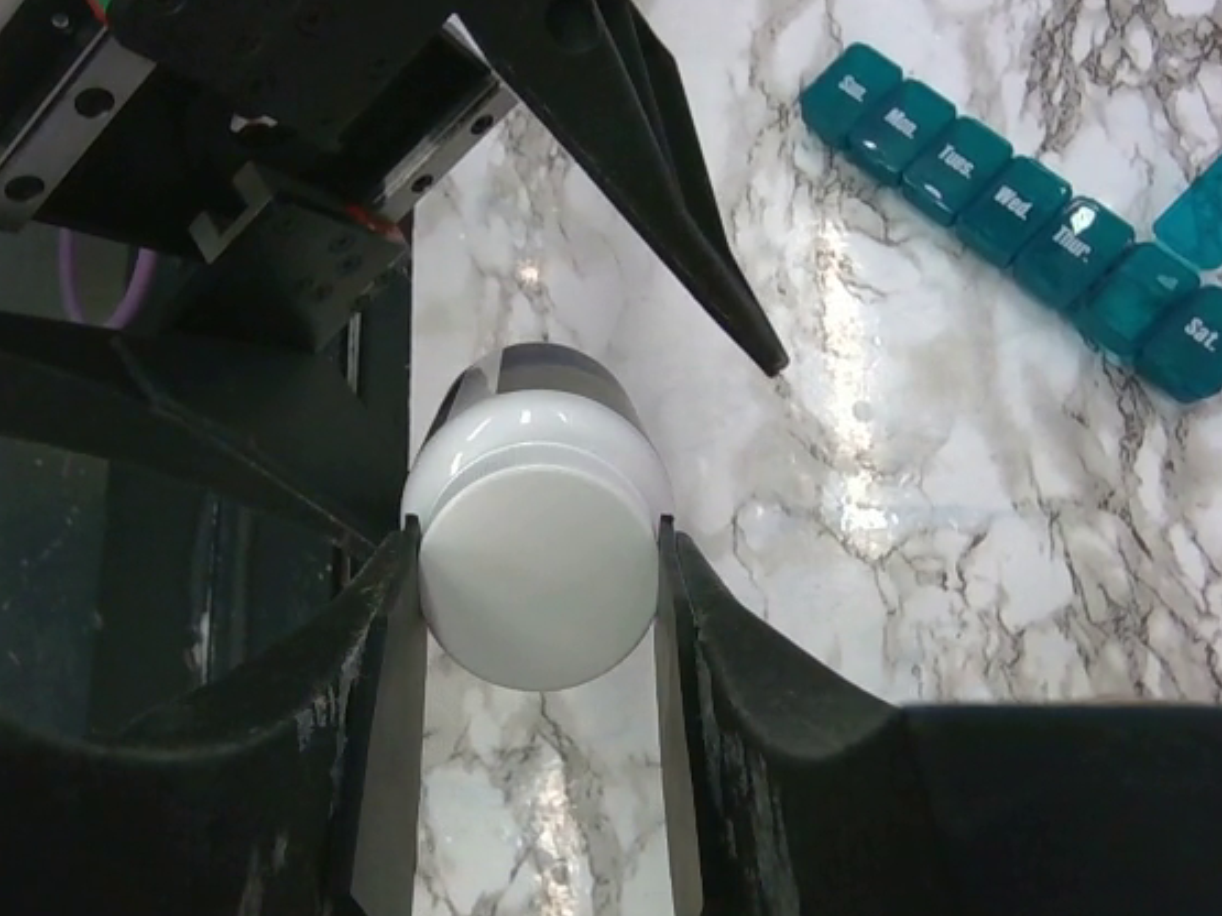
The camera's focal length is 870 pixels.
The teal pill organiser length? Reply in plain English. Taking its longest dimension, the teal pill organiser measures about 4.1 cm.
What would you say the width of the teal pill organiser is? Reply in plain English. In reality, the teal pill organiser is 2.6 cm wide.
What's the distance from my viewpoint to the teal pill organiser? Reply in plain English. The teal pill organiser lies at roughly 34.2 cm from the camera.
